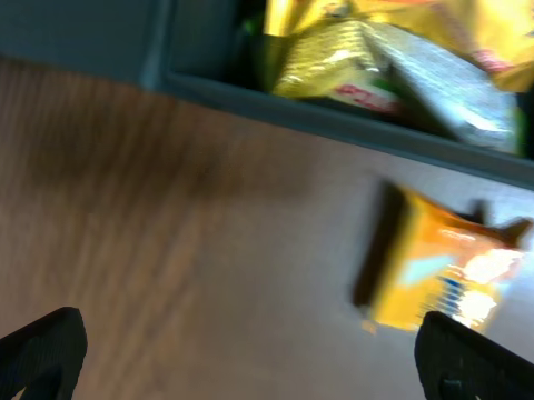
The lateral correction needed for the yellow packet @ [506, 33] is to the right.
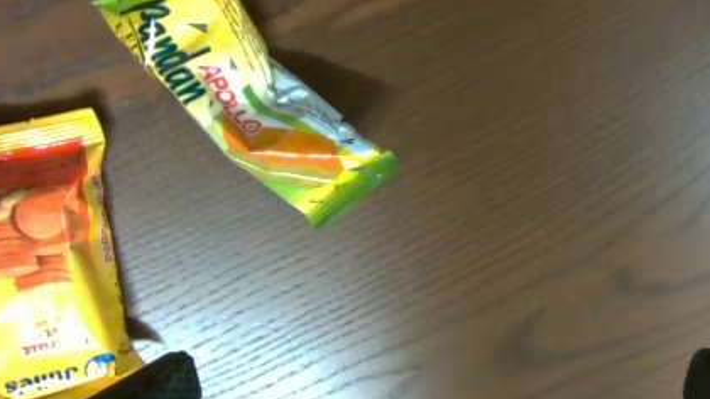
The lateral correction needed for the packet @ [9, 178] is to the left.
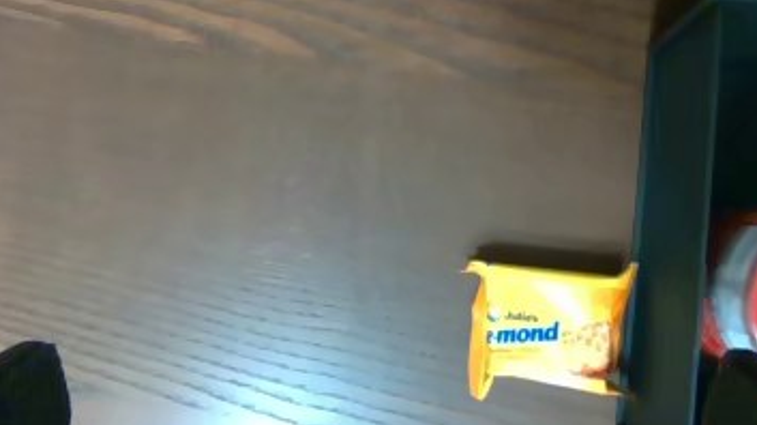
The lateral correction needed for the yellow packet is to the right.
